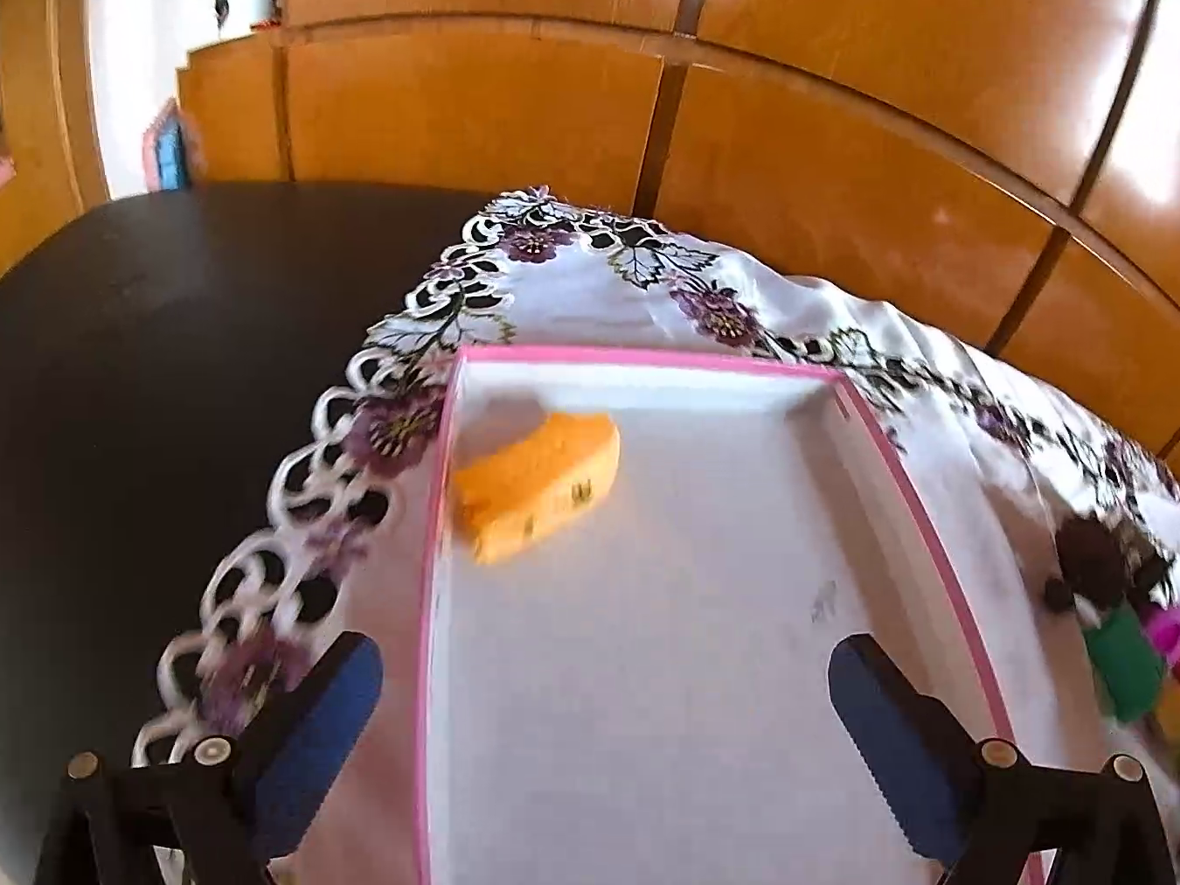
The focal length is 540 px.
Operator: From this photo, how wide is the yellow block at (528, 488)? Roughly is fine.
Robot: About 3 centimeters.
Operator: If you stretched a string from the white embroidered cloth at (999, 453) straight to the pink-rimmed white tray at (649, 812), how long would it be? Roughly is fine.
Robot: They're about 31 centimeters apart.
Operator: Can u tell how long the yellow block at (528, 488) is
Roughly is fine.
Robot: Looks like 6 centimeters.
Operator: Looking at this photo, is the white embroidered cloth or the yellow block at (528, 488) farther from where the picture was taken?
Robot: The white embroidered cloth lies farther out.
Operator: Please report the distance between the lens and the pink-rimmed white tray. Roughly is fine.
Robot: Close to 13 centimeters.
